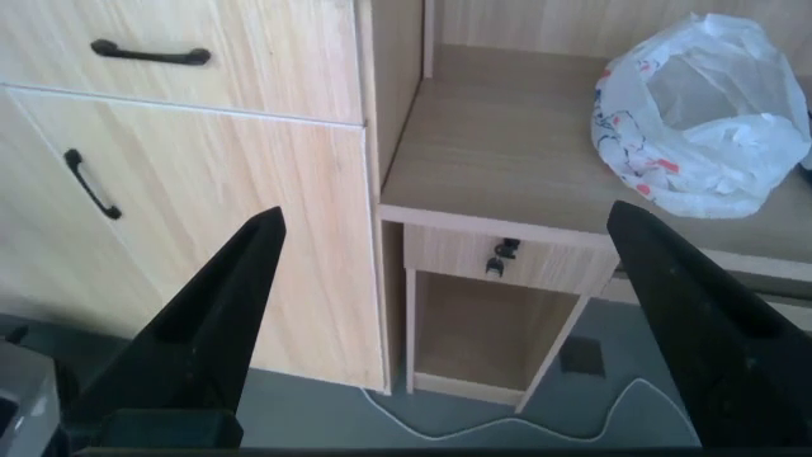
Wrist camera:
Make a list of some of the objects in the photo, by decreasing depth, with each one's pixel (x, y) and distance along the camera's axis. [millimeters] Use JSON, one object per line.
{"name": "wooden cabinet", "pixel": [61, 260], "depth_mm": 787}
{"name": "white plastic bag", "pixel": [704, 117], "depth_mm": 614}
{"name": "wooden cabinet", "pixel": [182, 182], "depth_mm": 556}
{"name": "wooden cabinet", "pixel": [500, 189], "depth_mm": 539}
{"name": "wooden cabinet", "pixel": [297, 59], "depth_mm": 399}

